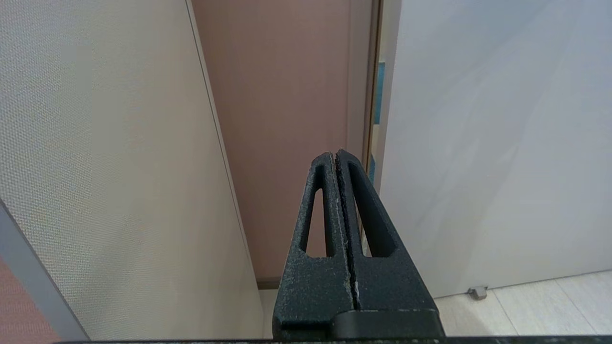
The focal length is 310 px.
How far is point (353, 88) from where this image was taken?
620mm

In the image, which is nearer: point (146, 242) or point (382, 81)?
point (146, 242)

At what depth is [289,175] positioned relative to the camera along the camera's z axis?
0.740m

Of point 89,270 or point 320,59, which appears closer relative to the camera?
point 89,270

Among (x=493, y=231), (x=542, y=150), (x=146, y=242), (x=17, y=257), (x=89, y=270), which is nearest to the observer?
(x=17, y=257)

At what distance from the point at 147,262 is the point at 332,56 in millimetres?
472

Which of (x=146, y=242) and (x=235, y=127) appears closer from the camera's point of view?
(x=146, y=242)

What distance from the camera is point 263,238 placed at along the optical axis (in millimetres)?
860

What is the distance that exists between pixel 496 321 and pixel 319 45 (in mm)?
821

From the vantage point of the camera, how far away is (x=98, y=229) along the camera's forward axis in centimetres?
22.8

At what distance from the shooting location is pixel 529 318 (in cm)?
81.2

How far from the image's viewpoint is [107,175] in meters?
0.243

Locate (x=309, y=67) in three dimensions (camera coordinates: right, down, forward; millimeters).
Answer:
(3, -211, 598)

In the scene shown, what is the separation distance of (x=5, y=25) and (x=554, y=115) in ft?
2.367

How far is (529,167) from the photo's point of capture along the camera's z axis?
0.619m

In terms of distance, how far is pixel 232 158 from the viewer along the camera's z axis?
27.73 inches

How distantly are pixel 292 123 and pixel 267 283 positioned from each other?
0.520 m

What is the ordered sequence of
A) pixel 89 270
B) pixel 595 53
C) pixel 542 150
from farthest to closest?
pixel 542 150, pixel 595 53, pixel 89 270

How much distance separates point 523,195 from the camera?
26.14 inches

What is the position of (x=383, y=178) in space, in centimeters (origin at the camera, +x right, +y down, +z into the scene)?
(14.7, 0.3, 60.6)

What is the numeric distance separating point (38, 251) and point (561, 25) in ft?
2.193

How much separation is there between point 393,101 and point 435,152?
0.139 meters

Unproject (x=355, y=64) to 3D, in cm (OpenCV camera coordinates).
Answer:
(9.1, -21.6, 59.5)
